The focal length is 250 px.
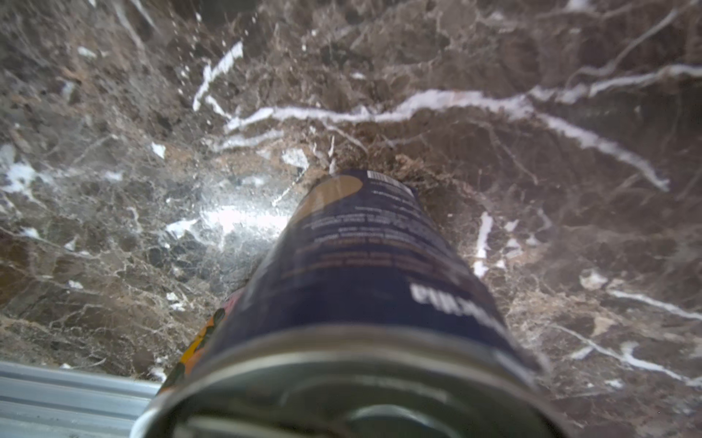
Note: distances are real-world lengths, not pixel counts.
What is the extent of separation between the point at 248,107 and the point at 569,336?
0.779 ft

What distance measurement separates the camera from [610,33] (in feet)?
0.347

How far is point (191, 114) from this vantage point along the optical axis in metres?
0.123

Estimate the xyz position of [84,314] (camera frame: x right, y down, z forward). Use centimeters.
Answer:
(-18.6, 6.2, 17.3)

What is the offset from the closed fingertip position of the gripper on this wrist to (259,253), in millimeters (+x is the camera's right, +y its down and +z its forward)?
(-54, -31, 55)

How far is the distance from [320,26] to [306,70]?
17 mm

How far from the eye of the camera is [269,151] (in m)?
0.128

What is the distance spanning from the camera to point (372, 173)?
126 mm

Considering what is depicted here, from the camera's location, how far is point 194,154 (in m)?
0.130

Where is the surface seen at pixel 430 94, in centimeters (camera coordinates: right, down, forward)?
(3.9, -5.5, 11.6)

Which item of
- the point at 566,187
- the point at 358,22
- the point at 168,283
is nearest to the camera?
the point at 358,22

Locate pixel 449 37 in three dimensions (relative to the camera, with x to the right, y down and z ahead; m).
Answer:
(0.045, -0.075, 0.108)

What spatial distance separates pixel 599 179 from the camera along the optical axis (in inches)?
5.02

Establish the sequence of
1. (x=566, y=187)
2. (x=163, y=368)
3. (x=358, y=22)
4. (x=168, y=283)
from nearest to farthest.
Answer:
(x=358, y=22) → (x=566, y=187) → (x=168, y=283) → (x=163, y=368)

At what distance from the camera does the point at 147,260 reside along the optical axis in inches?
6.11

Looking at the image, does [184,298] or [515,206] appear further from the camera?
[184,298]

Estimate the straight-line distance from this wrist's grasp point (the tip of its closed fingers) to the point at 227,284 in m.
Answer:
0.102

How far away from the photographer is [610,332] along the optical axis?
162 millimetres

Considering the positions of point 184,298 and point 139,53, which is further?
point 184,298

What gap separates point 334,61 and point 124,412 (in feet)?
0.999

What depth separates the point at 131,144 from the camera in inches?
5.11

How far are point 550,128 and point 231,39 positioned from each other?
0.156m

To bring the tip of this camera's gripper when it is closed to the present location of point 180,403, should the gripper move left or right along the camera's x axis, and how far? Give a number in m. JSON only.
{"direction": "left", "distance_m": 0.037}

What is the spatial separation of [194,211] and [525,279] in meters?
0.201

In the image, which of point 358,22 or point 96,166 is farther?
point 96,166

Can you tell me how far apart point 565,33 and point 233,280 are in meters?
0.208

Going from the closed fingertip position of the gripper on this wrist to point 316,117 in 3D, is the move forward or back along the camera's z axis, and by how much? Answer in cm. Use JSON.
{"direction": "forward", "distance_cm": 2.6}
